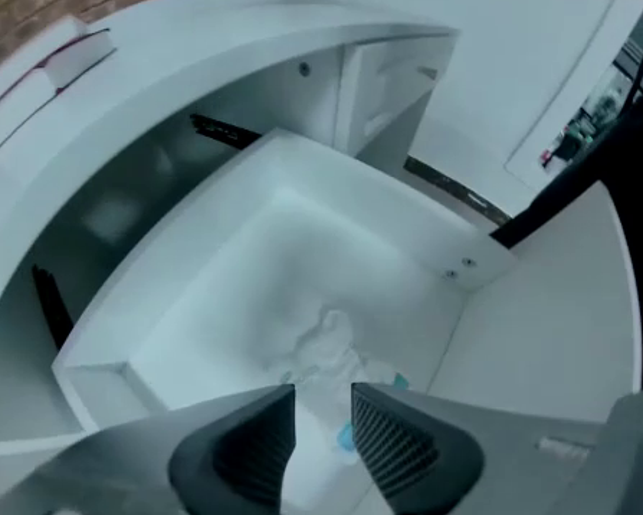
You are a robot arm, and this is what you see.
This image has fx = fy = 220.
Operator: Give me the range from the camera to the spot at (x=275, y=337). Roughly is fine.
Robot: 232 mm.
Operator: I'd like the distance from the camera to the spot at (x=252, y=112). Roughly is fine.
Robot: 276 mm.
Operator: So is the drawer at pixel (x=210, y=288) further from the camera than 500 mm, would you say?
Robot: No.
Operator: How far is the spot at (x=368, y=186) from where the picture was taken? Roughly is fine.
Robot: 235 mm.
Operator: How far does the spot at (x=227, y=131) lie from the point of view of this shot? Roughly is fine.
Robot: 334 mm.
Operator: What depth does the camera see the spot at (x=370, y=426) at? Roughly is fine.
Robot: 85 mm.
